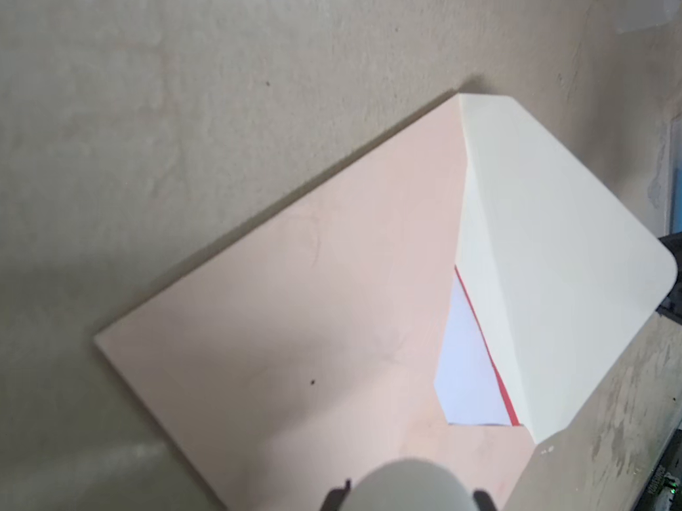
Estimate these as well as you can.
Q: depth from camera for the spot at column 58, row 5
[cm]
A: Estimated at 7.7 cm.
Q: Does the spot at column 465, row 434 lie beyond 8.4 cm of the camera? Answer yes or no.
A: yes
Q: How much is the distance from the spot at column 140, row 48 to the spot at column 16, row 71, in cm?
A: Around 1.8 cm, point to point.
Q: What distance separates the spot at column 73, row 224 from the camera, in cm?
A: I'd estimate 8.1 cm.
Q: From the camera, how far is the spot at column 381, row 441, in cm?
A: Maybe 13.0 cm.
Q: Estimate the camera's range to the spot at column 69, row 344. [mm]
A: Its depth is about 82 mm.
